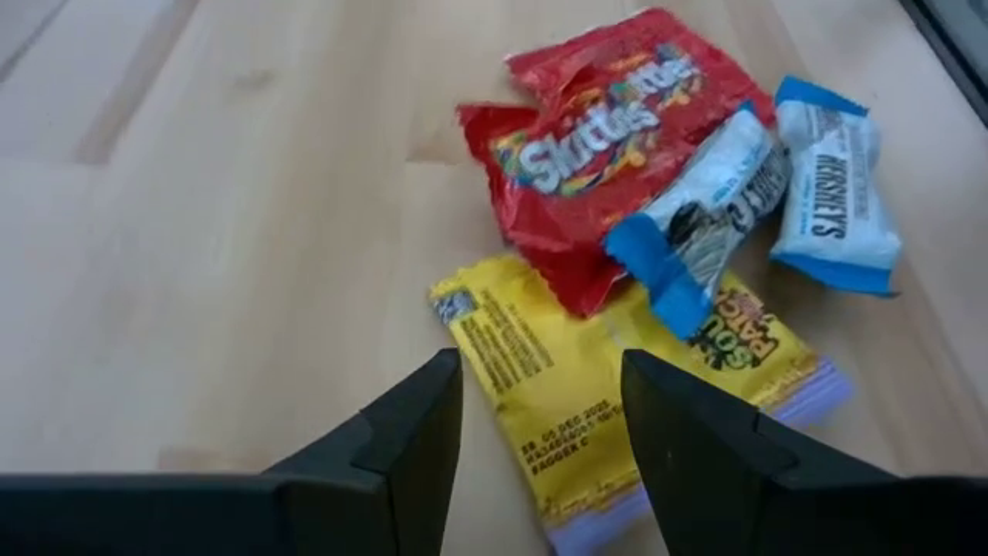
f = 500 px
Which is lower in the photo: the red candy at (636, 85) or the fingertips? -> The fingertips are lower in the photo.
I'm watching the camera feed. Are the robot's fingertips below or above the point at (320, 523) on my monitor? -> In the picture, the robot's fingertips are above the point at (320, 523).
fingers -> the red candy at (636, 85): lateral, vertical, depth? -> 1.5 in right, 2.4 in up and 3.7 in forward from the fingertips.
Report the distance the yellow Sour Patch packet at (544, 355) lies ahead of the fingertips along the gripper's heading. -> Around 0.4 in forward.
